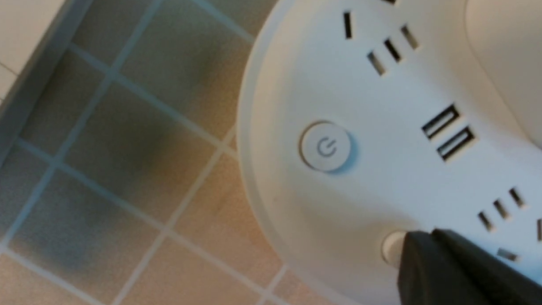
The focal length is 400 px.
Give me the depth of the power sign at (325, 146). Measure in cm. Depth: 11.8 cm.
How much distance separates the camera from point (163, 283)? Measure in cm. Its depth is about 15.6 cm.
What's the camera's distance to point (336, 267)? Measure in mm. Approximately 128 mm.
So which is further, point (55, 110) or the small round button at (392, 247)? My answer is point (55, 110).
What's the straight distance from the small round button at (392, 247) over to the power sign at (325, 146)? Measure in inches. Somewhere around 1.5 in.
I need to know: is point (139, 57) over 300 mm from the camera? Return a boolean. False
